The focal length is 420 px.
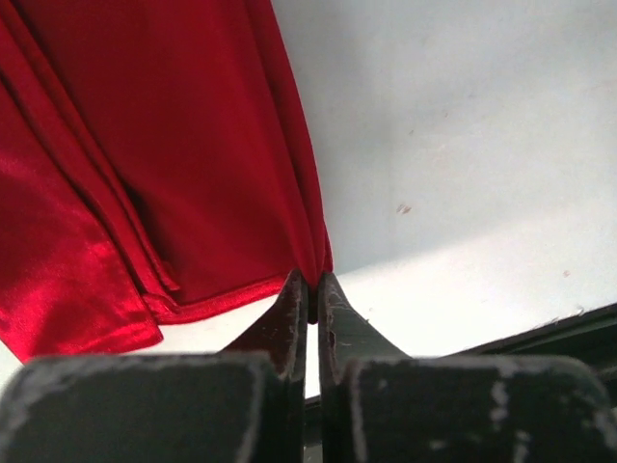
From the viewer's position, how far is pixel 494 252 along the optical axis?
0.470 ft

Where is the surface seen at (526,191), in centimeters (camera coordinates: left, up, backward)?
(-7.1, 1.3, -13.1)

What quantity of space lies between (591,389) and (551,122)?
0.363 ft

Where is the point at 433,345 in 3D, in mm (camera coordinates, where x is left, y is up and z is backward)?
(-51, -47, -167)

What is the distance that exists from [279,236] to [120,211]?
5.3 centimetres

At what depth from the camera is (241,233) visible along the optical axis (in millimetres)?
142

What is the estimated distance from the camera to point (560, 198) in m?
0.131

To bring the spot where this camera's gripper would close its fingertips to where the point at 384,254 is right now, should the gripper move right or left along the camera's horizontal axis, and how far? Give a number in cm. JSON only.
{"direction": "right", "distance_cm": 2.4}

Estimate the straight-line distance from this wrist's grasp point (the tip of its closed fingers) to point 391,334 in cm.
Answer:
4.2

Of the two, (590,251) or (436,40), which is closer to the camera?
(436,40)

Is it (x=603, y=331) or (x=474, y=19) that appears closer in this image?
(x=474, y=19)

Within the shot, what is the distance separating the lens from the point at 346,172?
0.134 meters

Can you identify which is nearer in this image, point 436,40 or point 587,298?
point 436,40

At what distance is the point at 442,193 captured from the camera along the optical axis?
13.4 cm

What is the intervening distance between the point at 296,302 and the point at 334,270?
45mm

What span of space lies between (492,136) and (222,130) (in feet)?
0.269

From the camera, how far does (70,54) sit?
0.390ft

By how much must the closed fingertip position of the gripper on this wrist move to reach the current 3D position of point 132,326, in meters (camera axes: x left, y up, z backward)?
(0.072, -0.019, -0.014)

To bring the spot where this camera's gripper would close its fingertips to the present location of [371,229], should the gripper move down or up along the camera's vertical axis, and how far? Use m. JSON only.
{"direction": "up", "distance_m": 0.019}

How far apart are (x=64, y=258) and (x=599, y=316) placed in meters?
0.201

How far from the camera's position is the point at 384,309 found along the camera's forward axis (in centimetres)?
16.0

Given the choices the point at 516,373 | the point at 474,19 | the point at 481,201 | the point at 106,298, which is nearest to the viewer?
the point at 516,373

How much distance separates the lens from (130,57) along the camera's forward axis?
11.9cm

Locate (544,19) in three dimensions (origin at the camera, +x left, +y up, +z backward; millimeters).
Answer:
(-63, 56, -108)

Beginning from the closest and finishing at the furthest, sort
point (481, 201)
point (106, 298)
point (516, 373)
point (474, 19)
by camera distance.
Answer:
point (516, 373) → point (474, 19) → point (481, 201) → point (106, 298)

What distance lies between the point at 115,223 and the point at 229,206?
0.128 ft

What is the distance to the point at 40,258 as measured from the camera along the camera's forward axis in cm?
14.9
